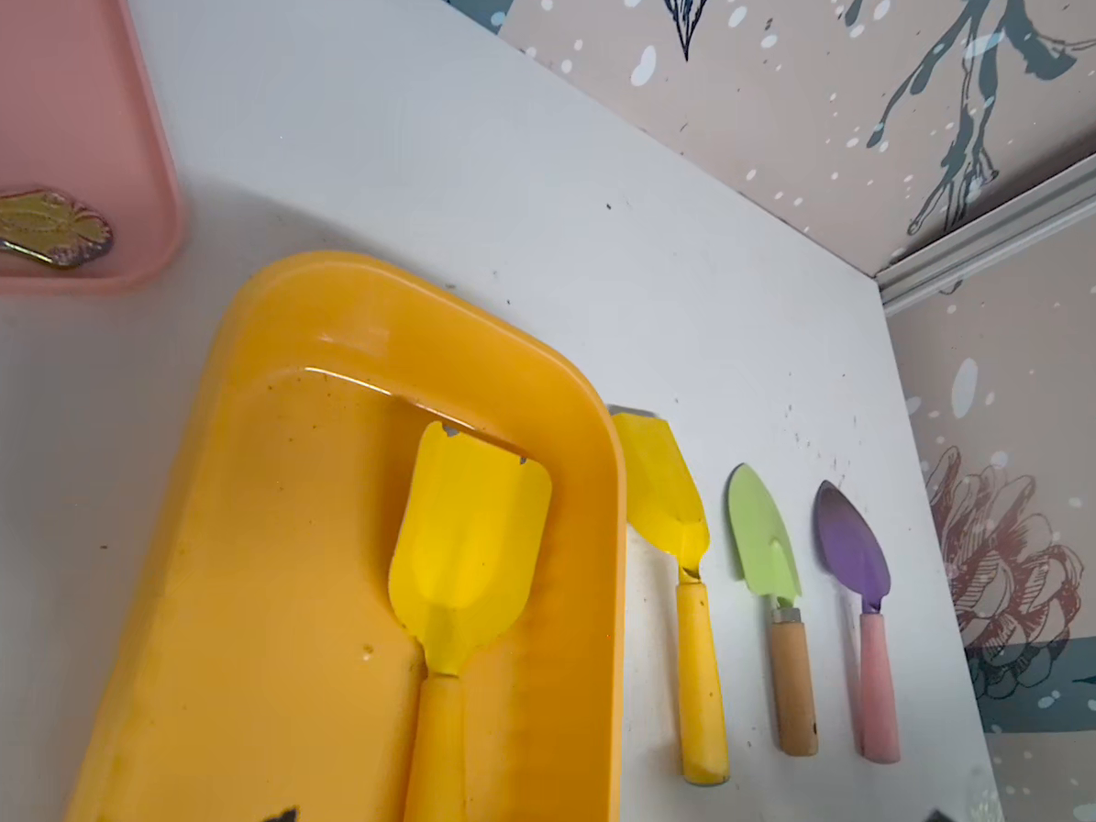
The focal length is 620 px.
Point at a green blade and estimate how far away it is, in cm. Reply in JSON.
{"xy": [761, 539], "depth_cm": 43.5}
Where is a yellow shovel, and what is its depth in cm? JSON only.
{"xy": [481, 494], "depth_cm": 27.7}
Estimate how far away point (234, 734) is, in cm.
21.2
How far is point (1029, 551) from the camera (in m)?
0.679
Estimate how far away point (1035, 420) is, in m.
0.681
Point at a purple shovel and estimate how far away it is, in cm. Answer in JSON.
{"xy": [853, 555], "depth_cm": 49.7}
